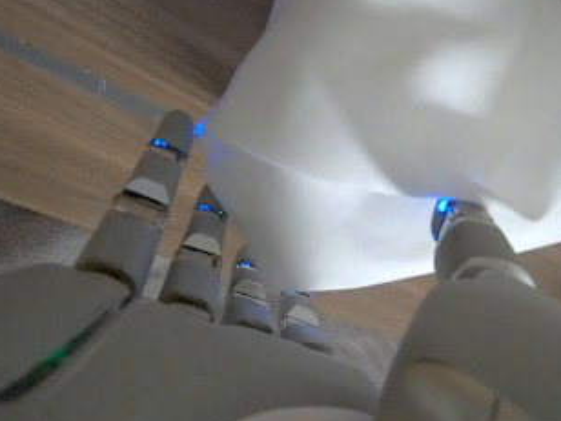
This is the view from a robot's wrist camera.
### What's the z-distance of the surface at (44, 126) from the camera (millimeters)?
348 millimeters

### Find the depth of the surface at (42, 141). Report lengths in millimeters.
365 millimeters

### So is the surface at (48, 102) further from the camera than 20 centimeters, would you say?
Yes

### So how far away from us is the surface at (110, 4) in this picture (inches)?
9.3 inches

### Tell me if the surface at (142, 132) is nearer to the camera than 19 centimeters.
No

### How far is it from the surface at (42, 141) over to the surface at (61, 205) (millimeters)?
115 millimeters

